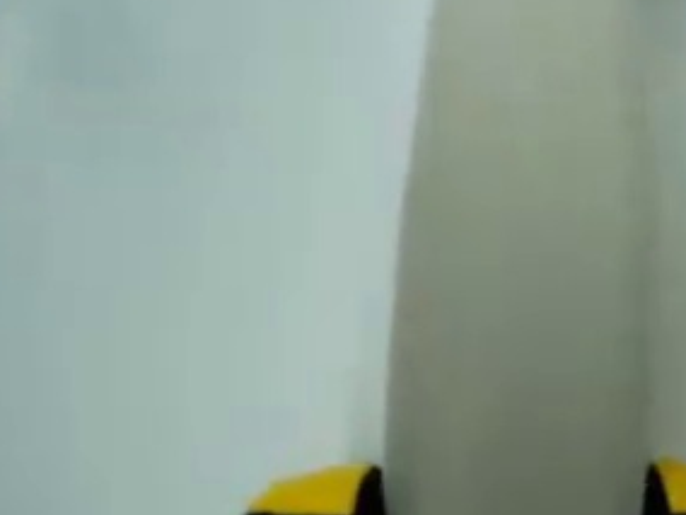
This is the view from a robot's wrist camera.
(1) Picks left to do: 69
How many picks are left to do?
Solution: There are 69 picks left to do.
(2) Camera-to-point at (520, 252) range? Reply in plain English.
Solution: The point at (520, 252) is at a depth of 94 millimeters.
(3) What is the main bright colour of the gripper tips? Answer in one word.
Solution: Yellow
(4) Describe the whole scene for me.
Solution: The view is very blurry, with a pale bluish-white area on the left and a darker grey band running from top to bottom on the right. Two yellow and black gripper tips poke in at the bottom edge. No other object can be made out clearly.
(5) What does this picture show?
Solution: It shows a blurry close view of plain pale and grey surfaces, with the tips of a gripper at the bottom.
